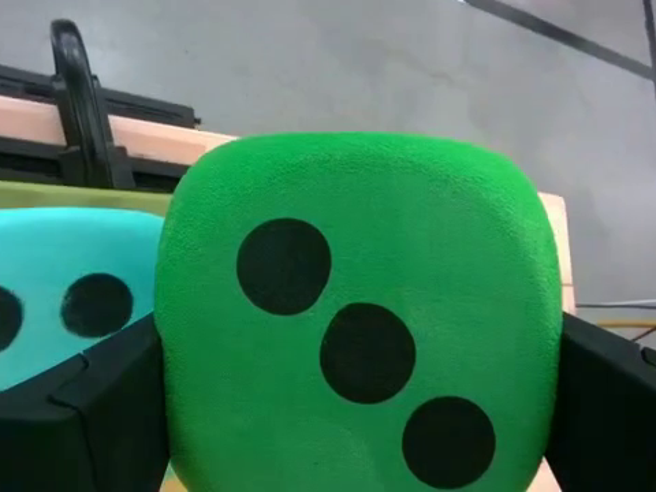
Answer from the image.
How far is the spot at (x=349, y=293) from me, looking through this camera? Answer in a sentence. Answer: The spot at (x=349, y=293) appears at a camera distance of 7.9 cm.
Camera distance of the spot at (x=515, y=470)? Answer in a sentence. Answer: As far as I can tell, the spot at (x=515, y=470) is 8.1 cm from the camera.
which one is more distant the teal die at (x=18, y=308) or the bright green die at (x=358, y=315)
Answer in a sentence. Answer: Of the teal die at (x=18, y=308) and the bright green die at (x=358, y=315), the one with the larger depth is the teal die.
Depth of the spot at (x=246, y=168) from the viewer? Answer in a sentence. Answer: Looking through the camera, the spot at (x=246, y=168) is about 8.0 cm away.
